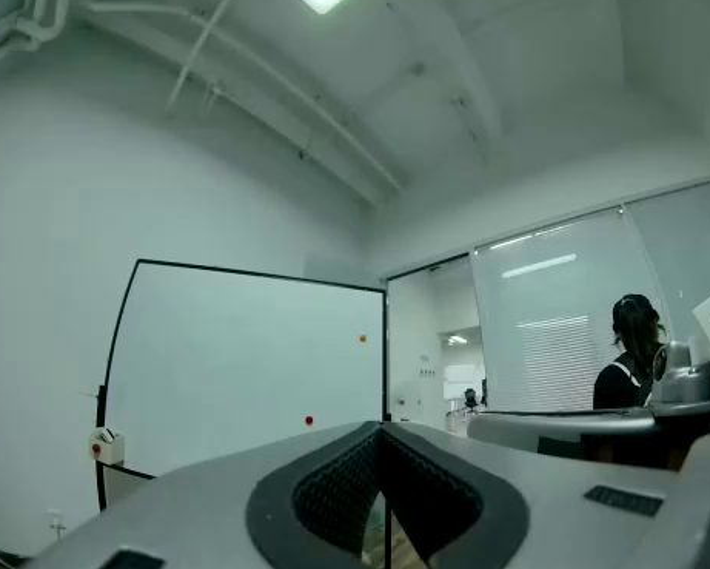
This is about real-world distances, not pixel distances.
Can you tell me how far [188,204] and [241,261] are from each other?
55.2 centimetres

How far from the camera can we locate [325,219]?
8.043ft

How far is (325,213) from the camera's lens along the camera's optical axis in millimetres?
2482

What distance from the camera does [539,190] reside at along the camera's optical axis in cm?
159.0

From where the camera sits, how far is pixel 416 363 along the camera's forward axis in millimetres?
2241

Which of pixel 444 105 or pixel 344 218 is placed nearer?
pixel 444 105

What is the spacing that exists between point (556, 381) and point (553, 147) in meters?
2.050

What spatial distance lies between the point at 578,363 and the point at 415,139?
258.4 centimetres

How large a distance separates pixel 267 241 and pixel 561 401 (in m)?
2.459

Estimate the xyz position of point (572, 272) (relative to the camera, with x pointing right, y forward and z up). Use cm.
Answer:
(152.5, 125.6, 12.8)

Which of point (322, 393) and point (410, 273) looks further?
point (410, 273)

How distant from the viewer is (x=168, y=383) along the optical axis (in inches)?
28.68

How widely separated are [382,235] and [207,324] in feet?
7.275

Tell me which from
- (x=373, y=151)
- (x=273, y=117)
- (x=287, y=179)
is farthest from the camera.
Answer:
(x=373, y=151)

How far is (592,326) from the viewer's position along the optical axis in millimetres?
1065

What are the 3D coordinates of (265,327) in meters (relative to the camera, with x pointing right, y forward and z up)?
(-0.368, 0.919, -0.172)

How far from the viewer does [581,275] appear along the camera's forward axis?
120.2 cm

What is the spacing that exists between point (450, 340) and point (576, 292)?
1322 millimetres

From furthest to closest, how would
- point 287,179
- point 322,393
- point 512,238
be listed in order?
point 287,179 > point 512,238 > point 322,393

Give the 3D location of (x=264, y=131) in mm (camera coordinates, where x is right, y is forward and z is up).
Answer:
(-920, 2092, 1532)

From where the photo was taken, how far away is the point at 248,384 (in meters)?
0.811

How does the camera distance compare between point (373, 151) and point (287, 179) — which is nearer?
point (287, 179)

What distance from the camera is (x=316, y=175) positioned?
2.546m
